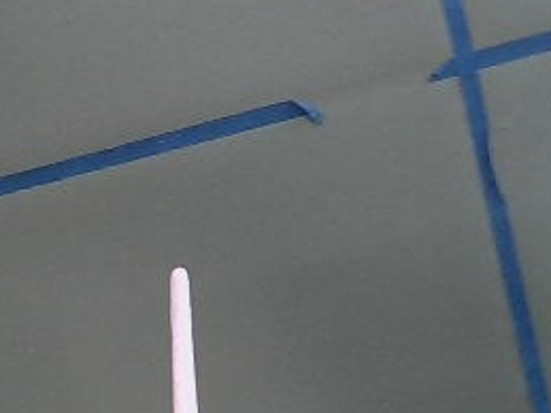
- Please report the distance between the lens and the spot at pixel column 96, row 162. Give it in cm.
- Roughly 52.7 cm.
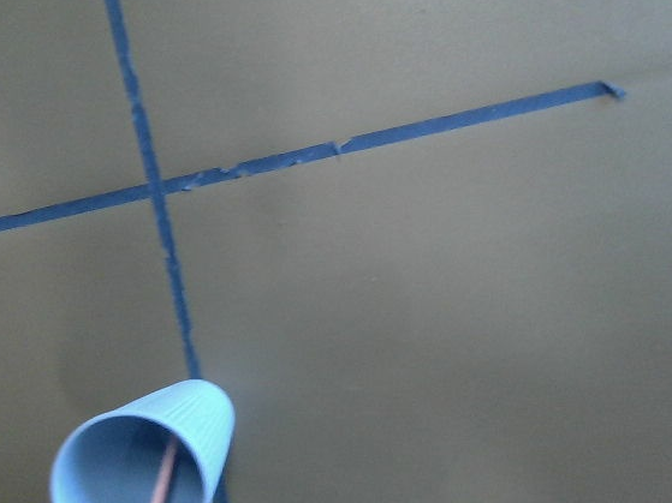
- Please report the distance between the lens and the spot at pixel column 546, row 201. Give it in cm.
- Roughly 37.3 cm.
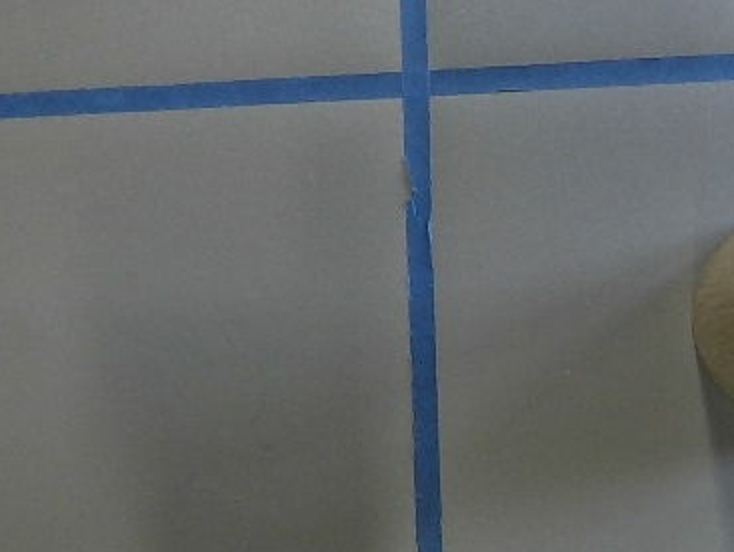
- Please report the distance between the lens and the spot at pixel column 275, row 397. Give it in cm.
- Roughly 36.1 cm.
